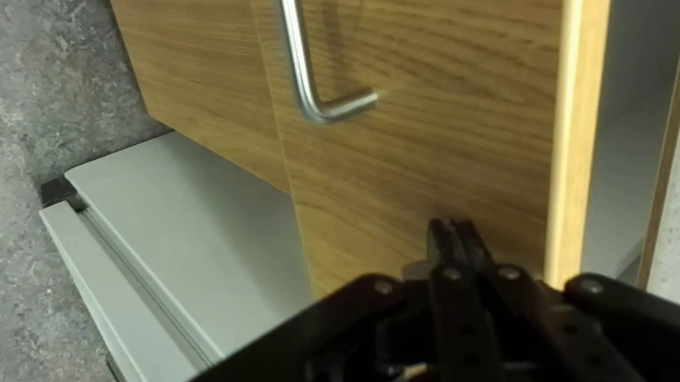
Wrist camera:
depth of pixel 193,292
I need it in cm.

48.7 centimetres.

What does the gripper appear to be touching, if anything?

The edge of a wooden panel

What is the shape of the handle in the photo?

A bar with a bent end

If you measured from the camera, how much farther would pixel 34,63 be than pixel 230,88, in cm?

23.6 centimetres.

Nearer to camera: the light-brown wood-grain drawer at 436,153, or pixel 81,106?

The light-brown wood-grain drawer at 436,153.

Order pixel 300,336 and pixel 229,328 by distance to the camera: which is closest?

Pixel 300,336.

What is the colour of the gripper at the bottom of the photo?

The gripper is black.

